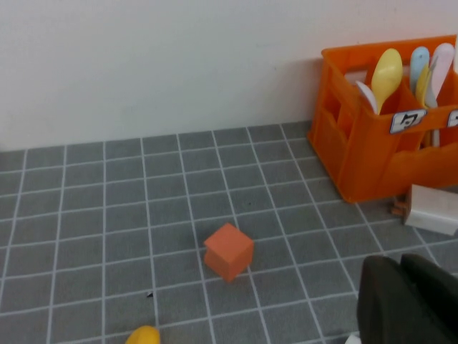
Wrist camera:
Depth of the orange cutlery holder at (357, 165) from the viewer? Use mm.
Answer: Approximately 488 mm
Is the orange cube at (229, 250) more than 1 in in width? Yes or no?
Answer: Yes
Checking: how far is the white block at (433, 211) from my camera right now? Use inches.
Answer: Approximately 19.2 in
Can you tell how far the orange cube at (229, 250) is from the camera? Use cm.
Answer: Approximately 43.2 cm
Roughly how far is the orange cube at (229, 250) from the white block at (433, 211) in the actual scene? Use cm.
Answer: Approximately 23.9 cm
